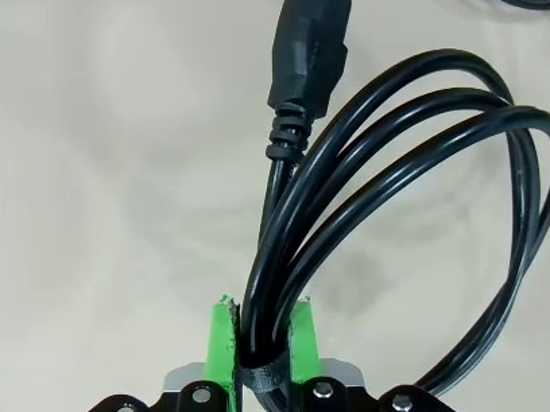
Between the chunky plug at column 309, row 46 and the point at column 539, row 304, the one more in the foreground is the chunky plug at column 309, row 46.
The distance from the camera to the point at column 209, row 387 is 10.6 cm.
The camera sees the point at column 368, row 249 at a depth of 28.6 cm.
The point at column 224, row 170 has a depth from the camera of 27.0 cm.
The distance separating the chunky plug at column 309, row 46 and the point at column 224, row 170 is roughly 13.9 cm.
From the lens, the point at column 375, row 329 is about 30.3 cm away.
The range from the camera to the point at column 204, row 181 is 27.2 cm.
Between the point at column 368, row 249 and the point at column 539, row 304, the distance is 13.6 cm.
